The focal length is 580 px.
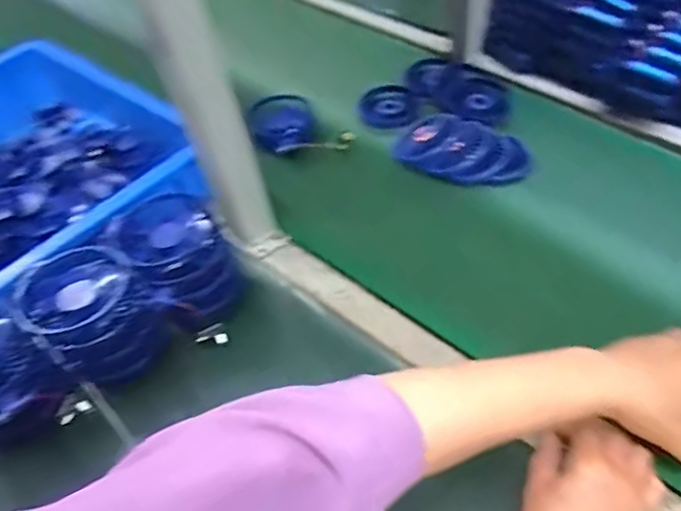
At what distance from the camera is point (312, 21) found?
1.271 meters

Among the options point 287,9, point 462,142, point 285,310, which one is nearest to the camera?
point 285,310

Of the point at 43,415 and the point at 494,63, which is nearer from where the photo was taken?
the point at 43,415

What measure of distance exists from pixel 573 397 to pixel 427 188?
394 mm

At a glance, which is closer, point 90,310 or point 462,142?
point 90,310

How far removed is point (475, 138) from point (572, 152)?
0.366ft

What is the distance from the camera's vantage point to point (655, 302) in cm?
65.2

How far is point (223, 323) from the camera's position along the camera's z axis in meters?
0.559

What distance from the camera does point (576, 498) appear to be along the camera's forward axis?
0.365 meters

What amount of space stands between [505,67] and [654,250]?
0.318 metres

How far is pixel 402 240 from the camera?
74.8 cm

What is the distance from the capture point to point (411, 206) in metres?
0.734

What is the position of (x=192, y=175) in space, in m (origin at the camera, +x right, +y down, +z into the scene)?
(-0.147, -0.078, 0.623)

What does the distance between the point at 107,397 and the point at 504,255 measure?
0.464m

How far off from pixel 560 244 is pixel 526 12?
0.293m

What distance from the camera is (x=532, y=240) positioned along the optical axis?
2.248 ft

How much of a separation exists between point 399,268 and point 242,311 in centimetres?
25.8

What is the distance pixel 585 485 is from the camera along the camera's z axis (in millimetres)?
369

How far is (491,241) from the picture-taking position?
701 millimetres

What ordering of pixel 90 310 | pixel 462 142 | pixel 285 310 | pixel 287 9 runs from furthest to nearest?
pixel 287 9 > pixel 462 142 > pixel 285 310 > pixel 90 310

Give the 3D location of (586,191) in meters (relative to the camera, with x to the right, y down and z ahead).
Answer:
(0.289, -0.074, 0.655)

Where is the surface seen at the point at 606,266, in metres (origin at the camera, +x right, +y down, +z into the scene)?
(0.323, 0.013, 0.666)

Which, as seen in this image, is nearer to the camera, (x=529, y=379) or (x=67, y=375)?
(x=529, y=379)
